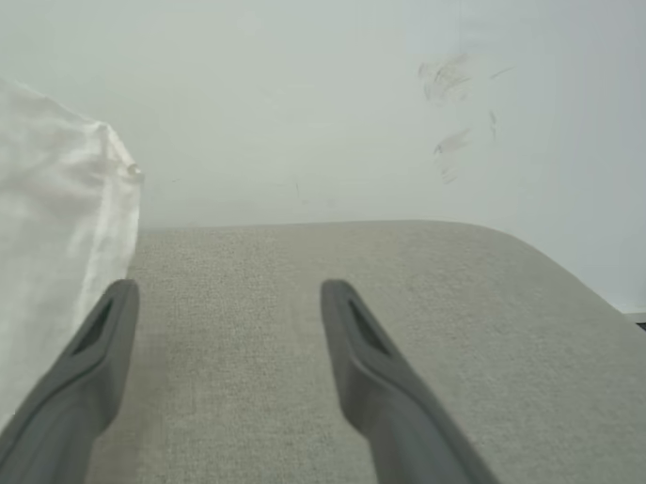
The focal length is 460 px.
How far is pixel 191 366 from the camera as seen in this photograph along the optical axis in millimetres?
249

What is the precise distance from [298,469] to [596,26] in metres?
0.652

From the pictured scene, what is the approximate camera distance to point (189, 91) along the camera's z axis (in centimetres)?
54.4

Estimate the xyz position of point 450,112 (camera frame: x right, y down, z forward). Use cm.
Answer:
(15.7, -16.4, 63.7)

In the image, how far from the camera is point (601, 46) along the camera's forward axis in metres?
0.646

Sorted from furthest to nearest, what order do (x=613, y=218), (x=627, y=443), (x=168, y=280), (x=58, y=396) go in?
(x=613, y=218), (x=168, y=280), (x=627, y=443), (x=58, y=396)

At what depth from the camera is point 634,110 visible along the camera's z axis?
701mm

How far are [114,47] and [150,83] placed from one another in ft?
0.183

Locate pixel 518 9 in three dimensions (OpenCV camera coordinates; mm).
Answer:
(223, -270, 600)

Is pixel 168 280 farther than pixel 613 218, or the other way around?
pixel 613 218

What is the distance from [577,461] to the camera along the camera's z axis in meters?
0.241

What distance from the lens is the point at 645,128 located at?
0.718m

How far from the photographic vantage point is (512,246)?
45.9cm

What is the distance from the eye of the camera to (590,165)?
28.56 inches

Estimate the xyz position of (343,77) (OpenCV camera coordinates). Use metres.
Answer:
(0.022, -0.199, 0.583)

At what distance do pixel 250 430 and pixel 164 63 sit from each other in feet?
1.491

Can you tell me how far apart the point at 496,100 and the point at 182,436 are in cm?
58.6

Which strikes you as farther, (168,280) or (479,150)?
(479,150)

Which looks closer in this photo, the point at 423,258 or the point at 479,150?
the point at 423,258

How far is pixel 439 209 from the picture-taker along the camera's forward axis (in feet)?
2.294

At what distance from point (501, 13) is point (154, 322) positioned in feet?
1.791

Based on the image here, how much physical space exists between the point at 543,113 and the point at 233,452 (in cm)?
62.3

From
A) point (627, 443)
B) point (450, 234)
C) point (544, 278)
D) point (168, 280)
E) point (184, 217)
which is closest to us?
point (627, 443)
